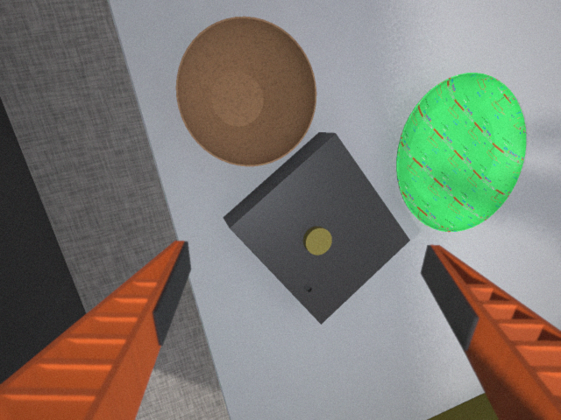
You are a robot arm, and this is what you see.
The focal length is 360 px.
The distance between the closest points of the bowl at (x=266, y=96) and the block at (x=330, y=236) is 27 mm.
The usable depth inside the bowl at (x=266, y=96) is 67 mm.
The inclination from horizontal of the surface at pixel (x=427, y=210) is 25°.
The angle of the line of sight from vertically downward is 22°.
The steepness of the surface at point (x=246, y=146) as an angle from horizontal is 55°.
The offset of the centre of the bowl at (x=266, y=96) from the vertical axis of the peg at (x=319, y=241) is 184 mm.
